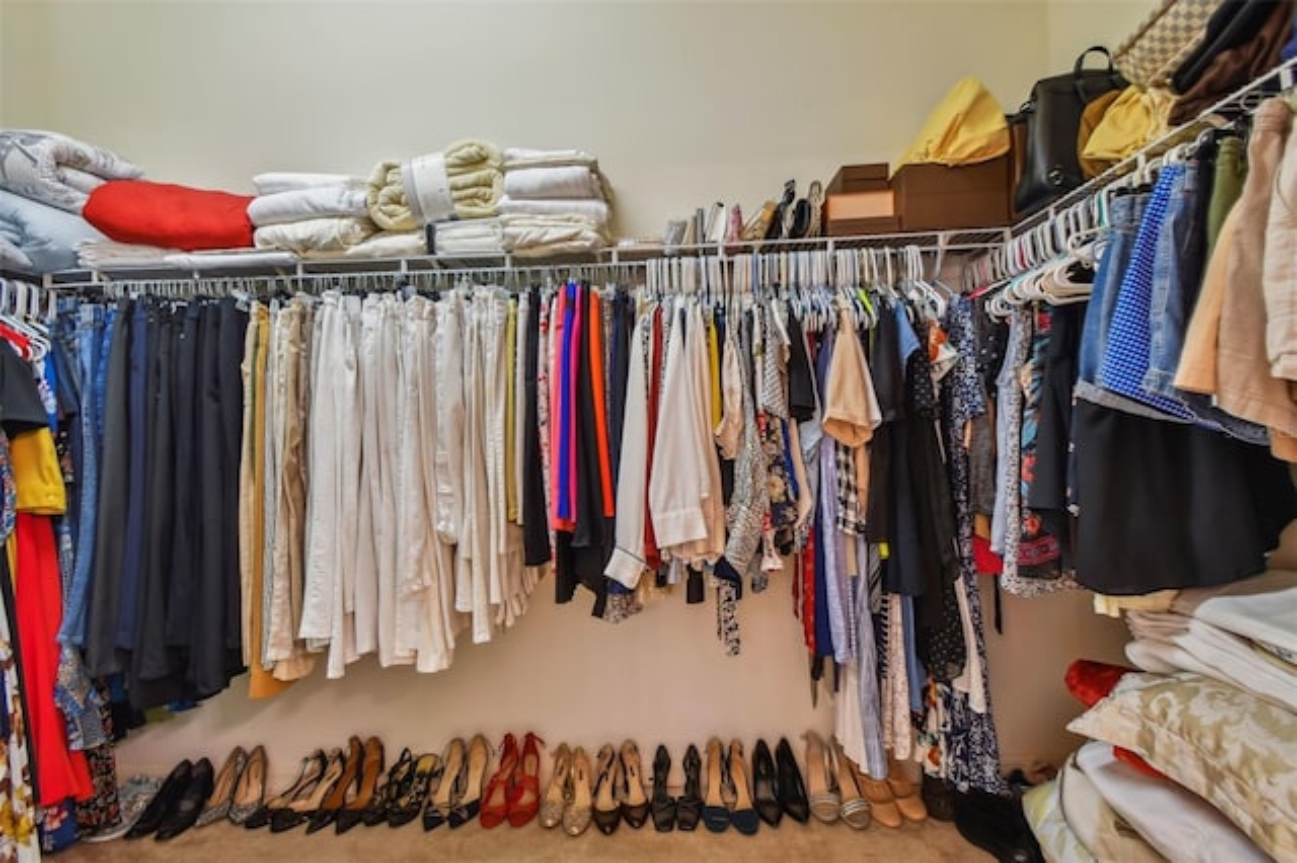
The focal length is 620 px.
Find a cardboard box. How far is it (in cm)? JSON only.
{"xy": [953, 195], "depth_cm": 139.5}
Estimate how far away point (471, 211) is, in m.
1.418
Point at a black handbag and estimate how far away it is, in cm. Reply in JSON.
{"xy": [1056, 130], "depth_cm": 128.5}
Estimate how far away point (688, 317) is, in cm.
128.2
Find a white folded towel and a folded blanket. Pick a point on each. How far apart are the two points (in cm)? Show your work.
White folded towel: at (307, 205), depth ~ 141.8 cm
Folded blanket: at (169, 215), depth ~ 142.6 cm
Offset across the image ~ 31.9 cm
Depth offset = 142.6 - 141.8 = 0.8 cm
Total distance = sqrt(offset across the image**2 + depth offset**2) = sqrt(31.9**2 + 0.8**2) = 31.9 cm
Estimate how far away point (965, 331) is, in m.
1.289
